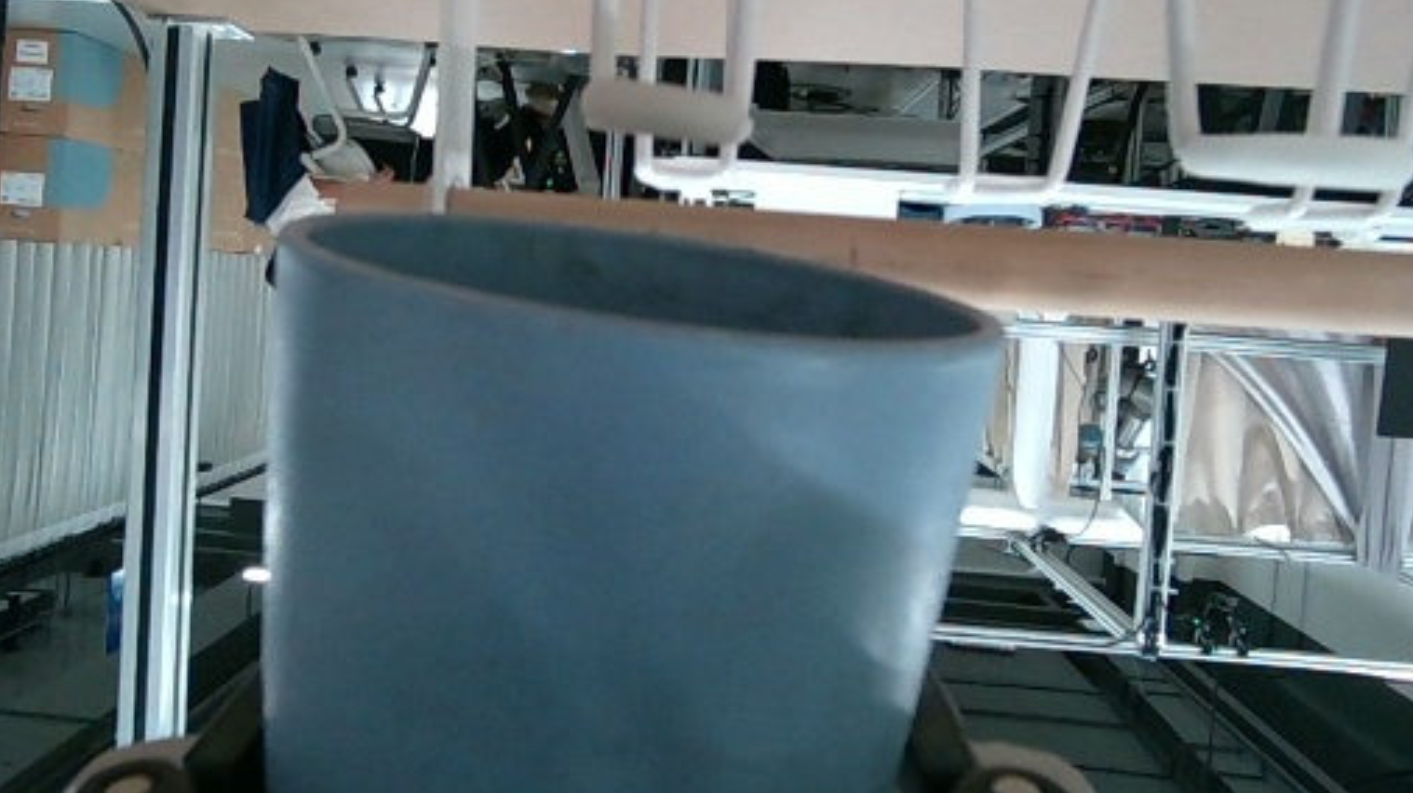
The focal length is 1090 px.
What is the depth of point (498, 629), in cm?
9.8
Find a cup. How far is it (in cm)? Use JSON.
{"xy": [604, 593], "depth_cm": 9.6}
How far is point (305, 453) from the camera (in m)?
0.103
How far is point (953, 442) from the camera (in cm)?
10.7
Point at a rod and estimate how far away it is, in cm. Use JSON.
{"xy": [1216, 277], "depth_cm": 16.7}
